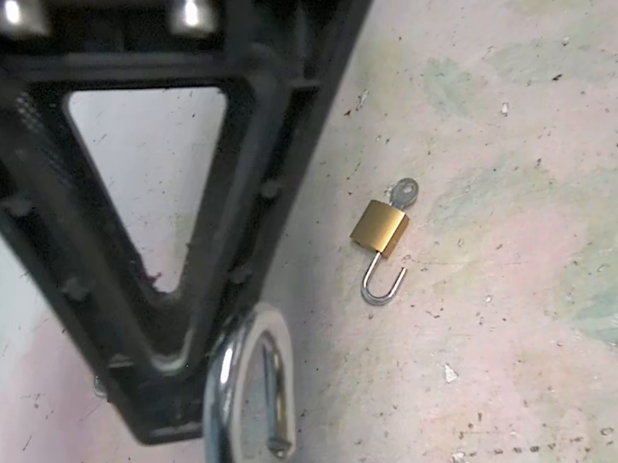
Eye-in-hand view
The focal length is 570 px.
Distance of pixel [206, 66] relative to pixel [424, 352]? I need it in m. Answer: Best guess: 0.172 m.
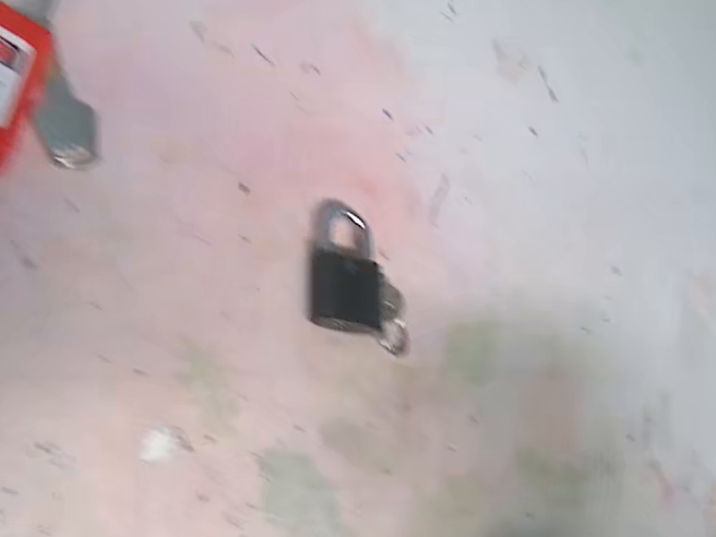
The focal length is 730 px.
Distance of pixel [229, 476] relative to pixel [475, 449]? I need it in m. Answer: Best guess: 0.132 m.
